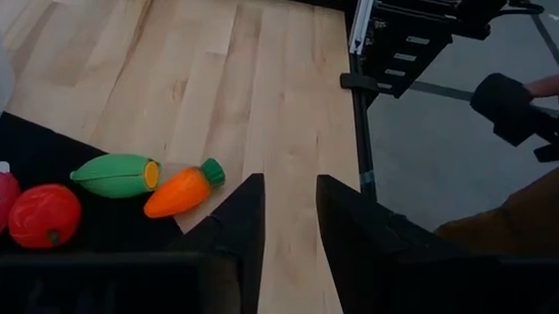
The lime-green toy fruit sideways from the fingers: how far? 0.155 m to the left
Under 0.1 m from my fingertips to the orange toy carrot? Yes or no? No
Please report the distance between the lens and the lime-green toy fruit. 0.321 m
